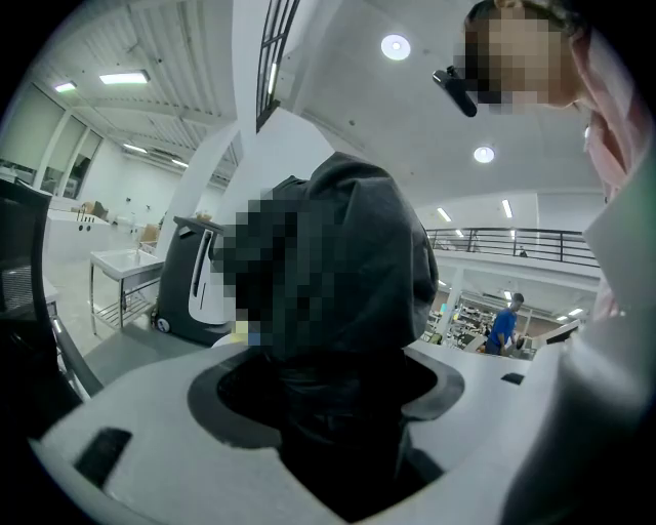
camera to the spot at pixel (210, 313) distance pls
111.2 centimetres
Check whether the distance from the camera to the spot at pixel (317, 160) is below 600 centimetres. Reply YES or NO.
YES
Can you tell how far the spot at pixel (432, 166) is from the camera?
440.1 centimetres
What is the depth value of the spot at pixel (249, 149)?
220.7 centimetres
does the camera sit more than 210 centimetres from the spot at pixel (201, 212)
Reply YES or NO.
NO
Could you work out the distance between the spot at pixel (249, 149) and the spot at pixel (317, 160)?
126.1 centimetres
